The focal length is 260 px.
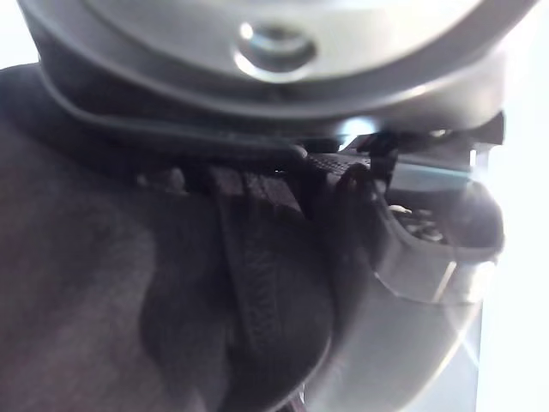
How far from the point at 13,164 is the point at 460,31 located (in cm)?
10.4

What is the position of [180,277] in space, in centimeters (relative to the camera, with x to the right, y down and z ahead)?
(-2.9, 1.5, 7.0)

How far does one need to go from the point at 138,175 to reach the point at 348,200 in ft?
0.216

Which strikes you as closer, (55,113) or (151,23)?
(151,23)

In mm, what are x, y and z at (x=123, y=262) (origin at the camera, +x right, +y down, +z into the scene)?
(-42, 11, 66)

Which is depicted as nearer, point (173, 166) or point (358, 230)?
point (358, 230)

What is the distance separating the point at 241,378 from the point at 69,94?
83mm

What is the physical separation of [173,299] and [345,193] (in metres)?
0.053

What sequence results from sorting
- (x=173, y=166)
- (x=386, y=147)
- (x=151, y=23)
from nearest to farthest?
(x=151, y=23)
(x=386, y=147)
(x=173, y=166)

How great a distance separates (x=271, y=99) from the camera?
0.170ft

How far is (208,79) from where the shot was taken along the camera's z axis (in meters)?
0.049

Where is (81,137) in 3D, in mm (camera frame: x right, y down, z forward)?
(-61, -25, 77)

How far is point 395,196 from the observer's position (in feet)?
0.200

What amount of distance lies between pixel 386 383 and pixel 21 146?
0.118 metres

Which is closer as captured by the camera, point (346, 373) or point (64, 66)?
point (64, 66)

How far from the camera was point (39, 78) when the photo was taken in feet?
0.240

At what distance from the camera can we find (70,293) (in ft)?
0.195

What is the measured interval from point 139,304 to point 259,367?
3.4 centimetres

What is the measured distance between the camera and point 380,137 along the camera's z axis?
0.213 ft

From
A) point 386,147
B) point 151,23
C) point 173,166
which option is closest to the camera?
point 151,23

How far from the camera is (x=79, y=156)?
0.079 meters

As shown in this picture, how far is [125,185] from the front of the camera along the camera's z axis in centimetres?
8.0

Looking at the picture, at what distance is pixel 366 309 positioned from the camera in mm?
62
